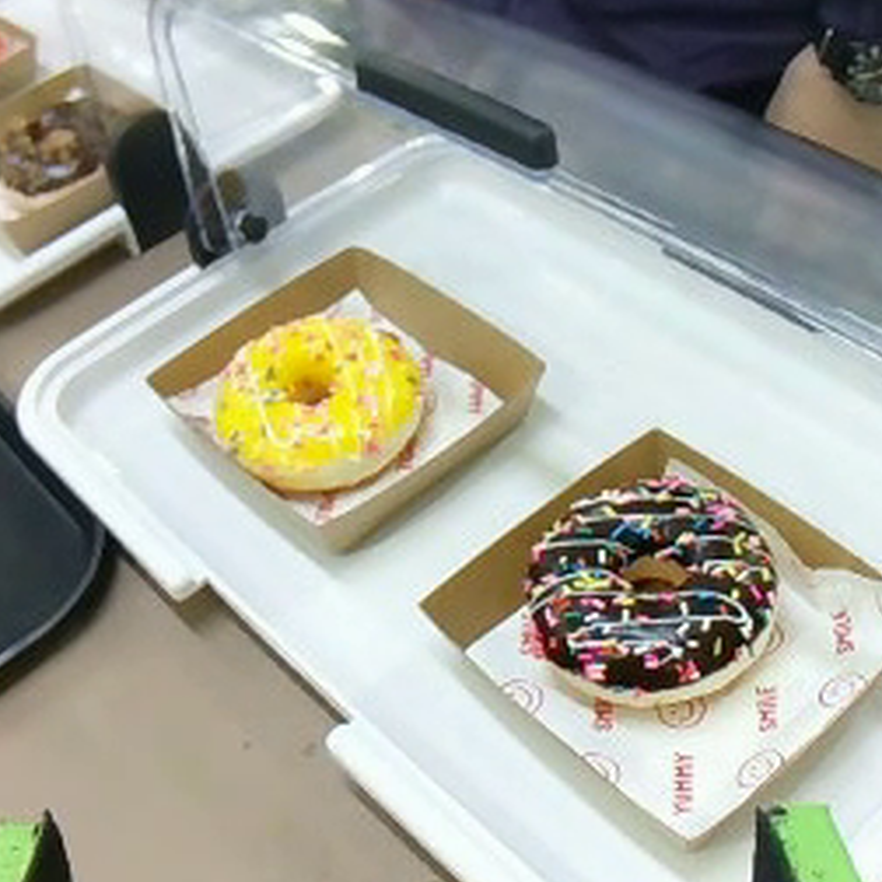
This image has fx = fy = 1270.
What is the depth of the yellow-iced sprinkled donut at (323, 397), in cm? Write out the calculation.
Physical size ≈ 9.2 cm
Edge pixels: (218, 404), (421, 404)
Apparent size = 421 - 218 = 203 px
Depth = focal length · physical size / apparent size = 1270 · 9.2 / 203 = 57.6 cm
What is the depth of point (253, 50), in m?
0.525
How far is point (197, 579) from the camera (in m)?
0.500
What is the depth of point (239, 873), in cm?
43.8
